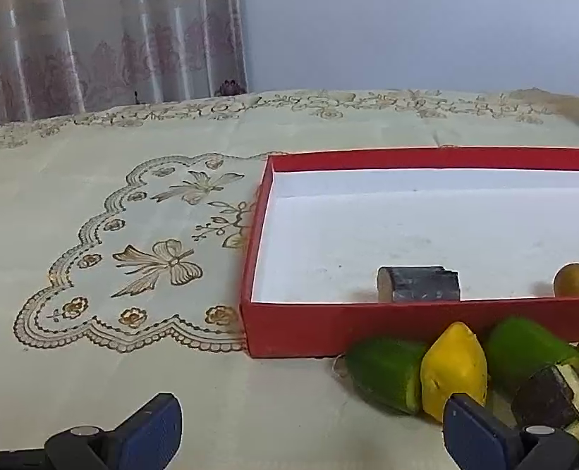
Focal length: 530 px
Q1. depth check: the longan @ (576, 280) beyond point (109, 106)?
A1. No

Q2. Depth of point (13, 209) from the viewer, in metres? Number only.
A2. 0.446

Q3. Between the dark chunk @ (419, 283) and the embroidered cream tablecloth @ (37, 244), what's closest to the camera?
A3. dark chunk

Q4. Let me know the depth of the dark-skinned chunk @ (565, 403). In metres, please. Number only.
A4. 0.172

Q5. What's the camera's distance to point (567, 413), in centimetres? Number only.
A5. 16.8

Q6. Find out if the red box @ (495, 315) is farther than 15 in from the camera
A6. No

